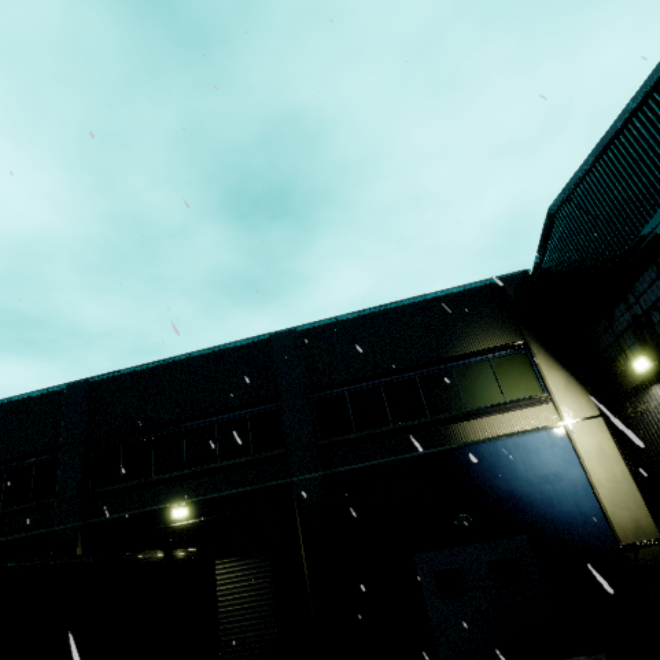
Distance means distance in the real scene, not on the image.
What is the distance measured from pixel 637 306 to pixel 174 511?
13695 millimetres

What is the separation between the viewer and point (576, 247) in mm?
12438

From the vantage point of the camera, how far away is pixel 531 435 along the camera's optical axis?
1315 centimetres

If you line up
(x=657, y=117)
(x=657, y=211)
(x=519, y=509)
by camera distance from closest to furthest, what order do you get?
(x=657, y=117) → (x=657, y=211) → (x=519, y=509)

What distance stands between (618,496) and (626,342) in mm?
4018

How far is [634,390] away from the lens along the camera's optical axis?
11558mm

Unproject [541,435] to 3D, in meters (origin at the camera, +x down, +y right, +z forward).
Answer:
(3.03, 5.99, 13.11)

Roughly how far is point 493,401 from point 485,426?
87cm

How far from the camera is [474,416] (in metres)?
13.6

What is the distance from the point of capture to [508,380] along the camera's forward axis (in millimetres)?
14022

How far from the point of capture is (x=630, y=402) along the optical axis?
11.9 meters

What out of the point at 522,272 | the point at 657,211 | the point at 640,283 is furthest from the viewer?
the point at 522,272

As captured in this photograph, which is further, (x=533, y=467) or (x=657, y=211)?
(x=533, y=467)

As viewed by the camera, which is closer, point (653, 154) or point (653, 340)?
point (653, 154)

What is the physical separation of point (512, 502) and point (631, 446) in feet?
11.2

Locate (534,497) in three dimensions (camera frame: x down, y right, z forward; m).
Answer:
(4.56, 5.50, 12.47)

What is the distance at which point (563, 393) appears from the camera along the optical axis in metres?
13.3

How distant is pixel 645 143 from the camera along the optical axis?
29.9 ft

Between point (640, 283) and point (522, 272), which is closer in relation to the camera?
point (640, 283)

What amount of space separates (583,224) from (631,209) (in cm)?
188

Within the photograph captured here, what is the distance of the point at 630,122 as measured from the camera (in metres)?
9.36

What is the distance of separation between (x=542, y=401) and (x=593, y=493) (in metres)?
2.64

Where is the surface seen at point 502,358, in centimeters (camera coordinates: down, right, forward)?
(91, 539, 1433)
